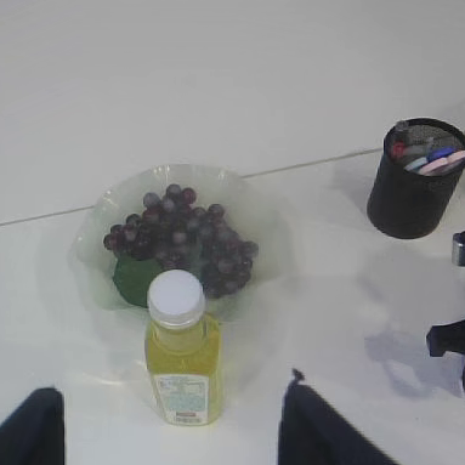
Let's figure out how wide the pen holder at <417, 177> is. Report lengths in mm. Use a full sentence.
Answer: For the pen holder at <417, 177>, the width is 79 millimeters.
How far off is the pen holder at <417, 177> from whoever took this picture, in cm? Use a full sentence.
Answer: The estimated depth of the pen holder at <417, 177> from the camera is 58.2 centimeters.
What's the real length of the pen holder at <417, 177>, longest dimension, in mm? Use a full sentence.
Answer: The longest measurement of the pen holder at <417, 177> is around 128 millimeters.
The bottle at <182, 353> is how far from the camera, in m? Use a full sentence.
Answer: The camera sees the bottle at <182, 353> at a depth of 0.457 meters.
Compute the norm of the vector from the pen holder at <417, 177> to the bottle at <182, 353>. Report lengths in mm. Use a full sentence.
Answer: The 3D distance between the pen holder at <417, 177> and the bottle at <182, 353> comes to 305 millimeters.
